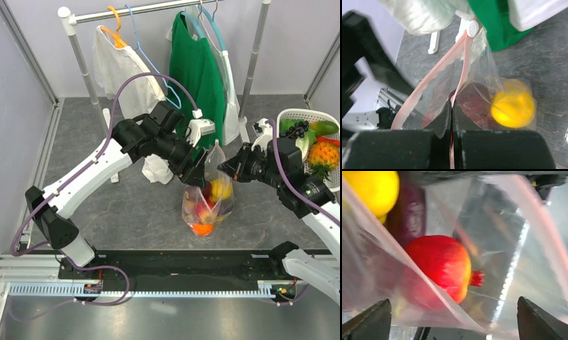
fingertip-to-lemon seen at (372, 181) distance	16.1 centimetres
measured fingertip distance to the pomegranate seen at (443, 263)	10.2 centimetres
